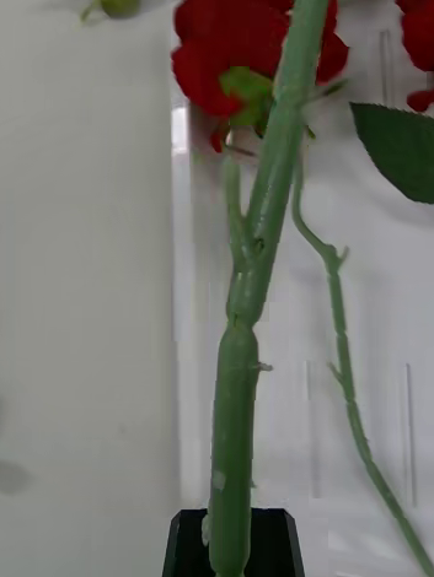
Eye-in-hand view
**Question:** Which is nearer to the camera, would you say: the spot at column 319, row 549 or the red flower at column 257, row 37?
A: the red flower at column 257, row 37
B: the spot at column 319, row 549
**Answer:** A

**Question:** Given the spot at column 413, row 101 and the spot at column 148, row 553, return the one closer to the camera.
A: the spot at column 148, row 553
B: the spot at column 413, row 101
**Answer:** B

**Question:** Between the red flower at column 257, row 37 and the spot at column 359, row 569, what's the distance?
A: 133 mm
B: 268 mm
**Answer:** B

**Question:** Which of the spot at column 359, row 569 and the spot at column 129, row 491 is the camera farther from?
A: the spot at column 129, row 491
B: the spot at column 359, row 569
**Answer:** A

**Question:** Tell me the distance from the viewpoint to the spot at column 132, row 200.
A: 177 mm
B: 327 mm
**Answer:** B

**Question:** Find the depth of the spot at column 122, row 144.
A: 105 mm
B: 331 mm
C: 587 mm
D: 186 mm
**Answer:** B

